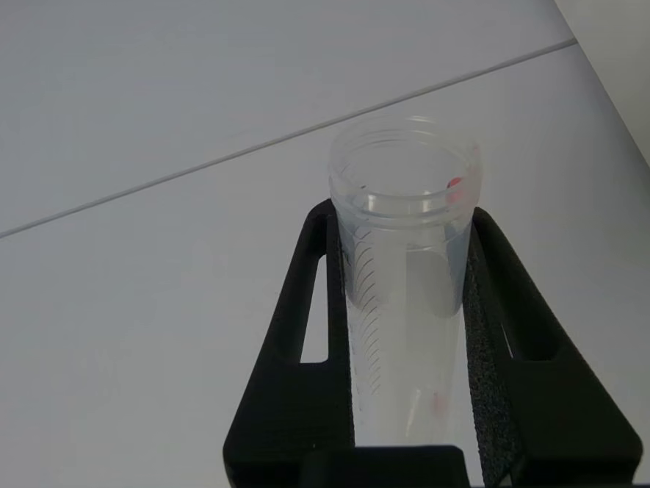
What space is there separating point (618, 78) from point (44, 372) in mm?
520

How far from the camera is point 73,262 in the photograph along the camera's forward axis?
43.8 cm

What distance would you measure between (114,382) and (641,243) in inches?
16.51

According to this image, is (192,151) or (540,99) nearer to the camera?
(540,99)

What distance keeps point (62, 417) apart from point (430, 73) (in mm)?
418

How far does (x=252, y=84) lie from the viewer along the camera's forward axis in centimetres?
43.0

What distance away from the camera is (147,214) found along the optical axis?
429 mm

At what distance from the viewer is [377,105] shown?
0.39 m

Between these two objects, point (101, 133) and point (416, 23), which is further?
point (101, 133)

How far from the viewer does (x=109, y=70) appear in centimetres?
47.5

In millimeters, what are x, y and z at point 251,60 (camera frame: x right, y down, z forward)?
(-66, -168, 436)

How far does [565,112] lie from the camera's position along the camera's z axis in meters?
0.36

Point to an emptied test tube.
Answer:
(405, 267)

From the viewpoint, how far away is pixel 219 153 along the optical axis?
0.42m

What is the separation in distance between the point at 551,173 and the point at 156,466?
376mm

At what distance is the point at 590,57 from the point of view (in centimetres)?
35.7

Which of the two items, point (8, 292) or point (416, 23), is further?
point (8, 292)

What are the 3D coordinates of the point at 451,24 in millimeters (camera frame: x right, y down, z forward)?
(110, -190, 398)
